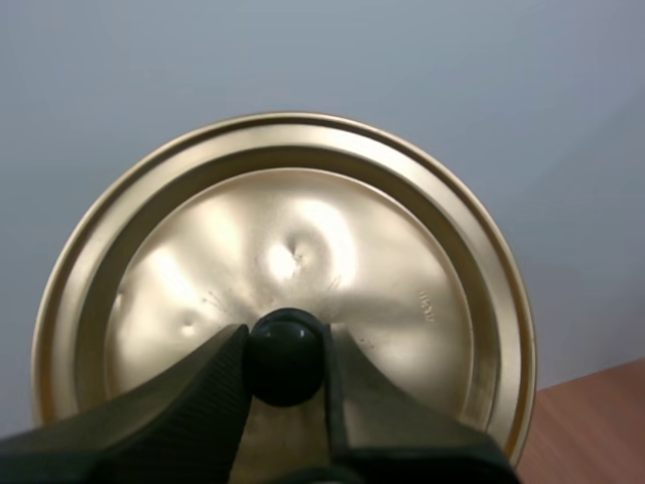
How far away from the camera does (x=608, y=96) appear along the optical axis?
0.378 m

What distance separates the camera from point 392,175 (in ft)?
0.498

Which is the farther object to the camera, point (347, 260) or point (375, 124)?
point (375, 124)

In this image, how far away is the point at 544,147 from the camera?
0.383 m

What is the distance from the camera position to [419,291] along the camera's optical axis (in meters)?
0.150

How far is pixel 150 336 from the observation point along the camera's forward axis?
0.144 metres

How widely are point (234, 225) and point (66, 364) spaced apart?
0.077m

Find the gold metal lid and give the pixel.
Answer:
[302, 242]

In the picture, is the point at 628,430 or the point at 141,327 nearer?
the point at 141,327

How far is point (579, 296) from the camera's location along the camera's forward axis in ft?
1.702

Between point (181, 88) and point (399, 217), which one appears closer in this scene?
point (399, 217)

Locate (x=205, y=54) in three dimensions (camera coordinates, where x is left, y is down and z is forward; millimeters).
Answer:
(83, -124, 259)

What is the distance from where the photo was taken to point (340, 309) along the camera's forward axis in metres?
0.146

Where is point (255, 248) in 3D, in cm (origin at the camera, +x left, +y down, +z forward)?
(2.8, 0.3, 15.0)

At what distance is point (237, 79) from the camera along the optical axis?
0.891 feet

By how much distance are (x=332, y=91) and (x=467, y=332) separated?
0.214 m

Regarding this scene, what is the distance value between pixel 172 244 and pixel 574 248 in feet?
1.565

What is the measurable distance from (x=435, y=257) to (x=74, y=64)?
249mm
